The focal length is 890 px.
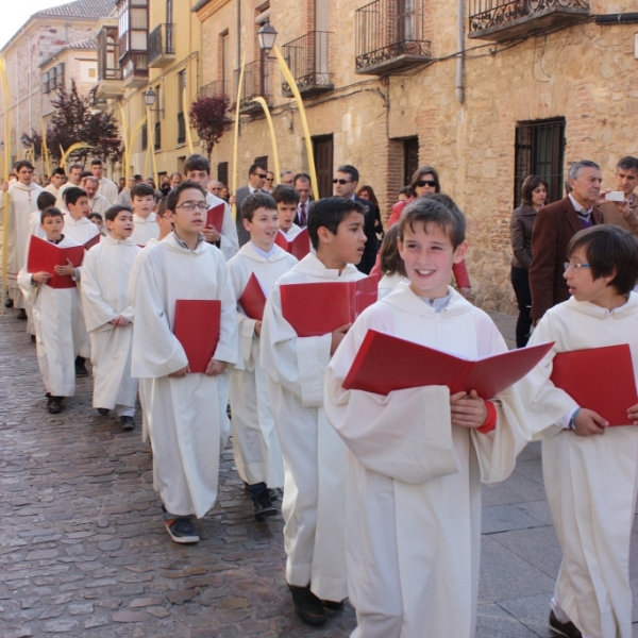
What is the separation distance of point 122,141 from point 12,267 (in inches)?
875

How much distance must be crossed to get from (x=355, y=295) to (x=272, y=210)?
1.77 metres

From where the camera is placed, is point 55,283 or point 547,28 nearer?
point 55,283

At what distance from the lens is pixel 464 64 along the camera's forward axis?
1317 centimetres

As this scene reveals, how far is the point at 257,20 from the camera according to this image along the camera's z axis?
74.9 feet

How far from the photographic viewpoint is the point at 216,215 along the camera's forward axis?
7938mm

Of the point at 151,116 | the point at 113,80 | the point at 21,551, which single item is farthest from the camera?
the point at 113,80

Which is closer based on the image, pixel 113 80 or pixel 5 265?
pixel 5 265

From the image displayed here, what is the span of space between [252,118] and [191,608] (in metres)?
20.8

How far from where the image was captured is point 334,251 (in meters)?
3.87

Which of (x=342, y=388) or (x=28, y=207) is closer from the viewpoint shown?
(x=342, y=388)

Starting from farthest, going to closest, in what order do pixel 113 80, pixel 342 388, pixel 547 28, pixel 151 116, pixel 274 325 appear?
pixel 113 80, pixel 151 116, pixel 547 28, pixel 274 325, pixel 342 388

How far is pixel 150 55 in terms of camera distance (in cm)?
3262

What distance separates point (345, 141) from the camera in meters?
17.7

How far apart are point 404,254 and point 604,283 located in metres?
0.97

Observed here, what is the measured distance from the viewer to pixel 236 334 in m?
5.00

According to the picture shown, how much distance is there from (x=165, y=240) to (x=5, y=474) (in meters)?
2.15

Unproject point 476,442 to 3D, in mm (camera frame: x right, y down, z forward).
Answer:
(510, 400, 2861)

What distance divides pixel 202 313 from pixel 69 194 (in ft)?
17.8

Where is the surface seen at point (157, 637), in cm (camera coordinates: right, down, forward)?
(-66, 130, 362)

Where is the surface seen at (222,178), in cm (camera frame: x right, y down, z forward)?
(-288, -422, 2653)

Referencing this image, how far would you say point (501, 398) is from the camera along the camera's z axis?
9.29ft

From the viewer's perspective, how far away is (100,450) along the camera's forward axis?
654 centimetres
